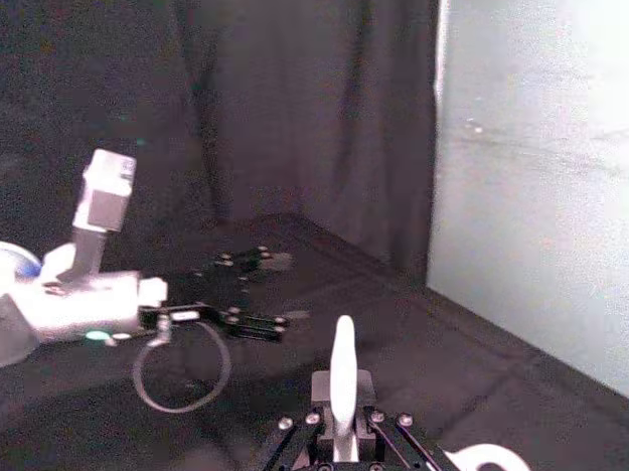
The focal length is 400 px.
What distance separates the spot at pixel [33, 187] from the camera? The spot at pixel [33, 187] sits about 698 mm away.
What distance separates the spot at pixel [240, 155] from the camera? The spot at pixel [240, 155] sits about 819 mm away.
What distance separates the spot at pixel [12, 122] from the camera? The spot at pixel [12, 122] sits about 648 mm away.
What distance separates the spot at pixel [92, 385] from the camera? The spot at pixel [92, 385] sits about 434 mm away.
What distance separates the spot at pixel [322, 204] from the camera? The spot at pixel [322, 204] sits about 924 mm away.
What distance separates the spot at pixel [358, 232] from the camera? The spot at pixel [358, 232] sits about 962 mm away.
If you measured straight from the spot at pixel [92, 385] to the spot at pixel [240, 155] with a ruler, what would you get? I'd say 517 mm.
Tell me the distance from the viewpoint to the spot at pixel [91, 432]. Roughly 378 mm.
